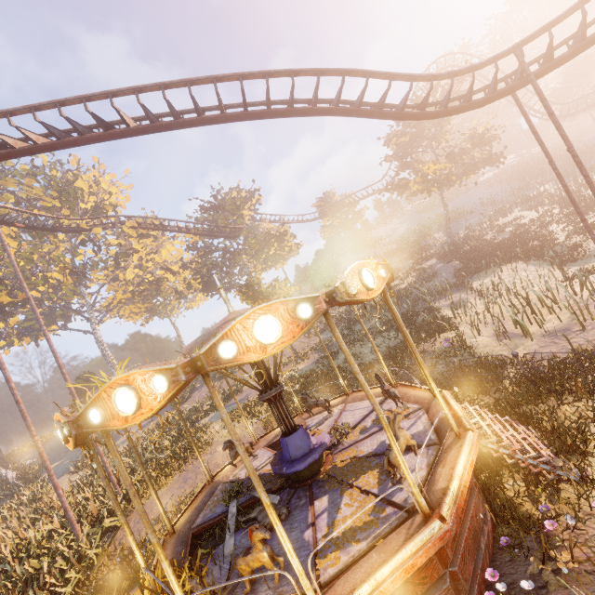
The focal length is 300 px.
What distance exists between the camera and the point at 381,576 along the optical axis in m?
3.80

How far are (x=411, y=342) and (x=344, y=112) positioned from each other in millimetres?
10375

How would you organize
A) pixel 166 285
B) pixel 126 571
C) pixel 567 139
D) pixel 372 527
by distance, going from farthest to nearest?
pixel 166 285, pixel 567 139, pixel 126 571, pixel 372 527

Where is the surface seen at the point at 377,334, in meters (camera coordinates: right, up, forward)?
(5.26, -2.40, 19.45)

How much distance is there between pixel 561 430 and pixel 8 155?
1962cm

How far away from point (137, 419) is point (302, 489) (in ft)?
14.9

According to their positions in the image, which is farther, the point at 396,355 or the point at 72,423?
the point at 396,355

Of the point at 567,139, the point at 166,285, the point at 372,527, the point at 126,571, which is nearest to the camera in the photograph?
the point at 372,527

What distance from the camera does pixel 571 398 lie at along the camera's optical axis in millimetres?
7316

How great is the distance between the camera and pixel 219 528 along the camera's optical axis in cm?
755

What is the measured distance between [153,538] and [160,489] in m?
9.42

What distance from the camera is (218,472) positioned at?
9.67 meters

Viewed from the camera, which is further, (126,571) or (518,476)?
(126,571)

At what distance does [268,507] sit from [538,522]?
471 cm

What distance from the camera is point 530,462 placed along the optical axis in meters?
5.56

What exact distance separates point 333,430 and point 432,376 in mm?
6092

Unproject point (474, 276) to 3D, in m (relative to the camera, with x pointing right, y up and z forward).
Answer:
(12.60, 1.49, 21.17)

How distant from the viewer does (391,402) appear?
8773 mm

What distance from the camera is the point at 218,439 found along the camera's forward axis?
566 inches

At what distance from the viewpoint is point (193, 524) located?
24.6 feet

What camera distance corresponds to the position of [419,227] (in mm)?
44844

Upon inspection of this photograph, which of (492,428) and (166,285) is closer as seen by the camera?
(492,428)

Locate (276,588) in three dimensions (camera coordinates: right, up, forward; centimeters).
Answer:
(-32, -443, 453)
